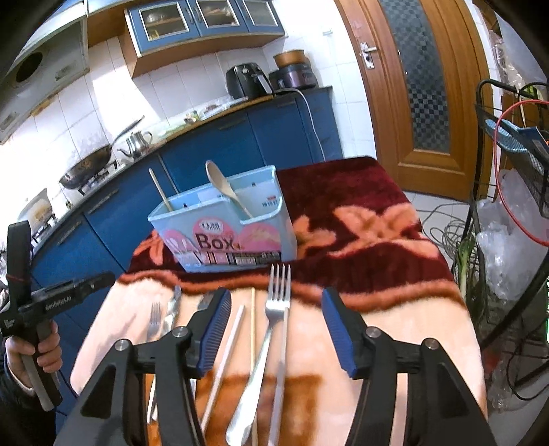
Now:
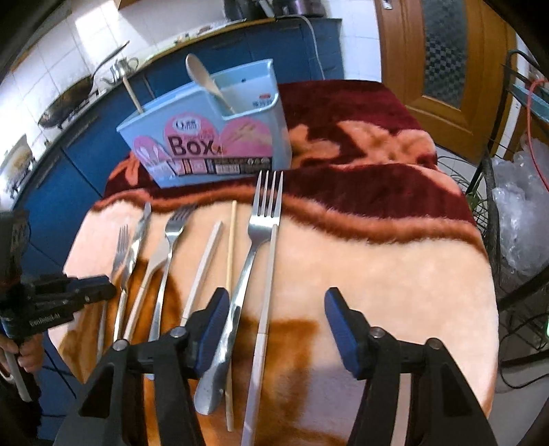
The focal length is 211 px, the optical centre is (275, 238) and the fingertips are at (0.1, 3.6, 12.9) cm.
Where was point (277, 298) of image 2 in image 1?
[290, 361]
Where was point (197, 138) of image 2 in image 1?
[220, 237]
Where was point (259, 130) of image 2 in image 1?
[270, 231]
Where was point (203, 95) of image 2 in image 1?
[225, 204]
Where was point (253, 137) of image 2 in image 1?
[265, 236]
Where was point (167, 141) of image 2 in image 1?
[194, 237]
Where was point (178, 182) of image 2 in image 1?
[203, 269]
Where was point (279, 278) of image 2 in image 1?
[291, 346]
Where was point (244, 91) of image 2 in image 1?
[254, 193]
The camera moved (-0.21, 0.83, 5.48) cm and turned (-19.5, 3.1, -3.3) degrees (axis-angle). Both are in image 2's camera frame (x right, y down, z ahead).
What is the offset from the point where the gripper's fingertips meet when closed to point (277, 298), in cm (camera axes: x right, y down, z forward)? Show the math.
Match in image 1: (290, 361)
Lens distortion: too large to triangulate
Estimated depth ≈ 14.0 cm
Right of the camera = (x - centre x) * depth / focal length = (277 - 275) * 14.0 / 211 = 0.1 cm
Down from the camera = (y - centre y) * depth / focal length = (298 - 238) * 14.0 / 211 = 4.0 cm
Offset = (right, down, depth) - fingertips = (0.1, 4.0, 14.0) - (0.1, 3.6, 12.9) = (0.0, 0.4, 1.1) cm
Between the fingers? maybe
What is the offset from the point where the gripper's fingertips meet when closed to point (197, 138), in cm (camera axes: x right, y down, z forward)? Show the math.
Match in image 1: (220, 237)
Lens distortion: too large to triangulate
Estimated depth ≈ 18.1 cm
Right of the camera ≈ -7.6 cm
Down from the camera ≈ -9.8 cm
Offset = (right, down, depth) - fingertips = (-7.6, -9.8, 18.1) - (0.1, 3.6, 12.9) = (-7.7, -13.4, 5.2) cm
Between the fingers? no
